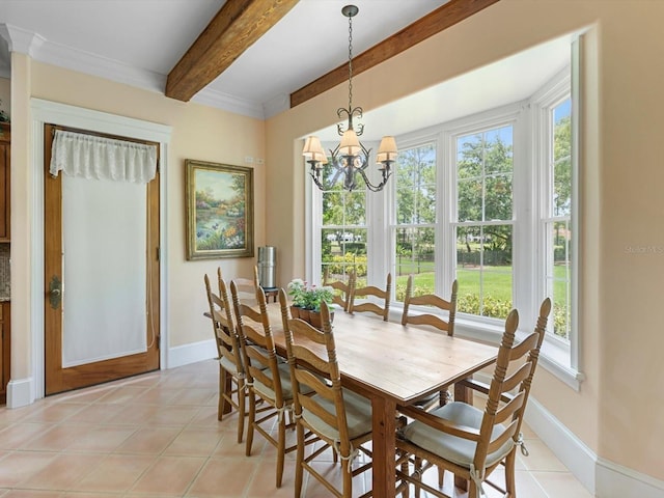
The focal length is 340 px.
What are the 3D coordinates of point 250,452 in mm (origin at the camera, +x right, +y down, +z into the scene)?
(-515, 1289, 2150)

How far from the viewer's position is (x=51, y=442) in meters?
2.28

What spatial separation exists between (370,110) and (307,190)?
1.25 m

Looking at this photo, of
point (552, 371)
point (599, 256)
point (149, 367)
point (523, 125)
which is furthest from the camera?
point (149, 367)

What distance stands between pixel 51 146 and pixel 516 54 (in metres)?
3.68

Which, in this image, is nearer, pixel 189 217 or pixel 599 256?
pixel 599 256

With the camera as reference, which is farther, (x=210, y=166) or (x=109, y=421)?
(x=210, y=166)

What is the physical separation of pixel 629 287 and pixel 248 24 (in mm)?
2704

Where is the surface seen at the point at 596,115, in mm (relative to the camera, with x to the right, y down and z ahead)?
(1393, -703, 1795)

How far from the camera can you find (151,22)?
255cm

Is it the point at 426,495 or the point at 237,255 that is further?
the point at 237,255

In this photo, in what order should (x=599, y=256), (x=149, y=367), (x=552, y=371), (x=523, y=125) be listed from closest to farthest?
(x=599, y=256)
(x=552, y=371)
(x=523, y=125)
(x=149, y=367)

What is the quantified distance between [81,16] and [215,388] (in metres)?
3.15

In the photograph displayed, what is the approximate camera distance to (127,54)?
302 centimetres

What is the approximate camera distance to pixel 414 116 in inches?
123

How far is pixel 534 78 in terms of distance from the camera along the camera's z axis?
2385 millimetres

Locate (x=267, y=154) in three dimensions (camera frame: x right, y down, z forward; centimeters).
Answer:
(-81, -119, 426)

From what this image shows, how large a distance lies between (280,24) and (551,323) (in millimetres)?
3034

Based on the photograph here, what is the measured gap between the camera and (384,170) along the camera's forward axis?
7.98ft

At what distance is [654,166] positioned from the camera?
163 cm

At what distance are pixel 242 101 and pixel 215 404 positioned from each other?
3239 mm

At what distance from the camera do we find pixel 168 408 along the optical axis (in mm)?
2764

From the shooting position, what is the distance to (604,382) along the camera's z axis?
1766 mm
